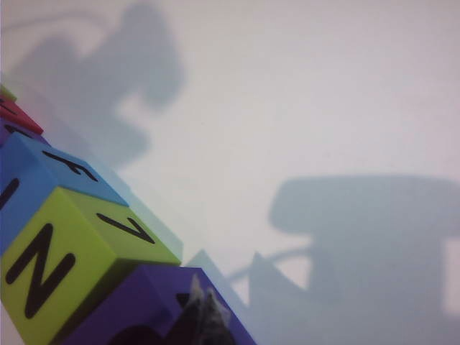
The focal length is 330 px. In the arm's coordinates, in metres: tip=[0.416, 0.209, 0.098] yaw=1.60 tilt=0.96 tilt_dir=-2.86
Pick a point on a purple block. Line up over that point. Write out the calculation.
Purple block: at (143, 309)
Spot straight below the gripper: (262, 298)
Error right in the picture: about -0.029 m
Error up in the picture: about -0.003 m
Picture right, in the arm's axes = (cos(yaw), sin(yaw)) = (cos(1.60), sin(1.60)) = (-0.029, 1.000)
Picture up, in the arm's axes = (-sin(yaw), cos(yaw)) = (-1.000, -0.029)
Move = error right * picture right + error up * picture up = -0.029 * (-0.029, 1.000) + (-0.003) * (-1.000, -0.029) = (0.004, -0.029) m
Goal = tip + move = (0.416, 0.209) + (0.004, -0.029) = (0.420, 0.180) m
Distance to move = sqrt(0.004^2 + (-0.029)^2) = 0.029 m
Already lined up (within 0.02 m)? 0.029 >= 0.02, so no
